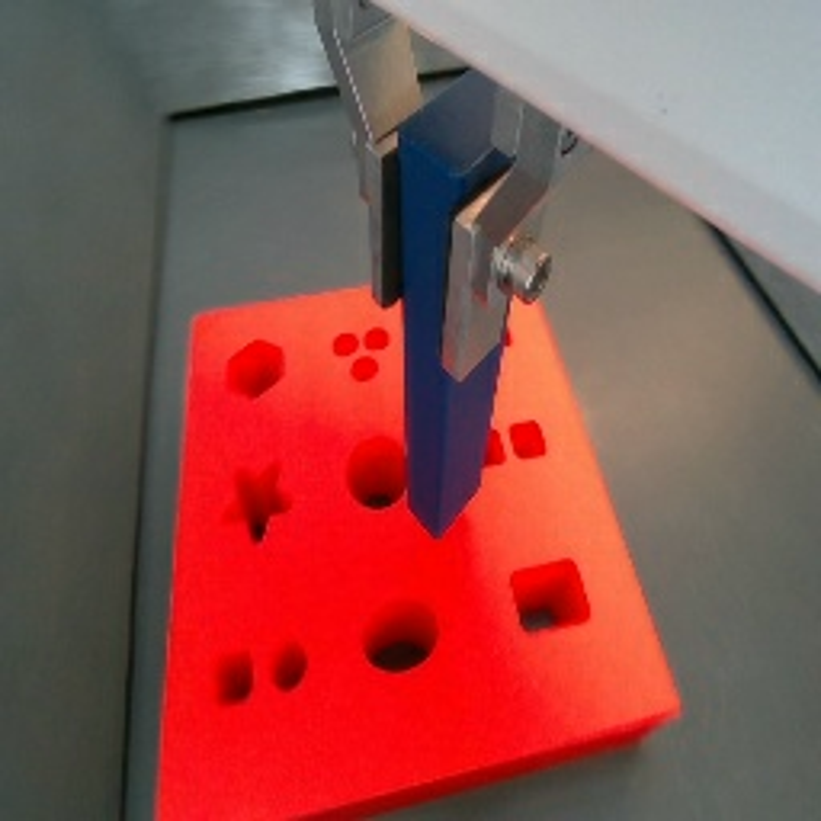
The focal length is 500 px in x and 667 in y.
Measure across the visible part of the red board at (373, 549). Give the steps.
Real size ≈ 23.0 cm
Edge pixels: (176, 561), (621, 536)
Size in the image = √((621 - 176)² + (561 - 536)²) = 446 px
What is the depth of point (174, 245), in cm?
44.0
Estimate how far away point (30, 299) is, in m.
0.314
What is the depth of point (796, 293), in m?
0.396
